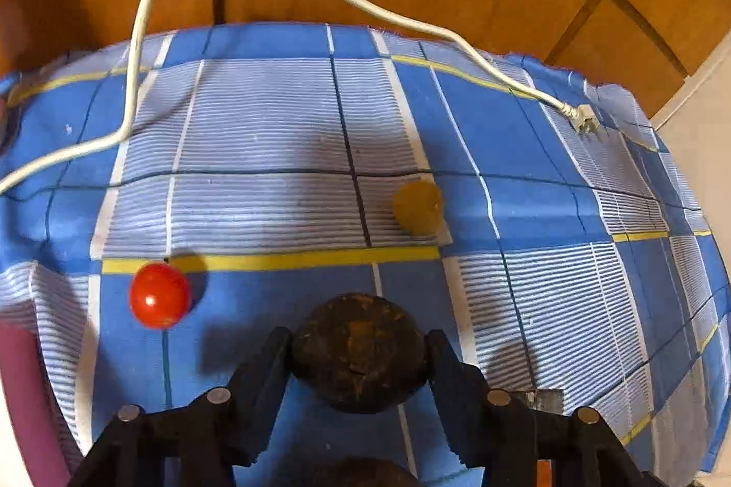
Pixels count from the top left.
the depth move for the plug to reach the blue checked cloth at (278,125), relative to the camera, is closer
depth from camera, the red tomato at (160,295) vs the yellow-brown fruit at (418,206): closer
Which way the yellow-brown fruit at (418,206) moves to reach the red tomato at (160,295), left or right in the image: left.
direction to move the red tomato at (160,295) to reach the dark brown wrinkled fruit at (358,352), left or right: right
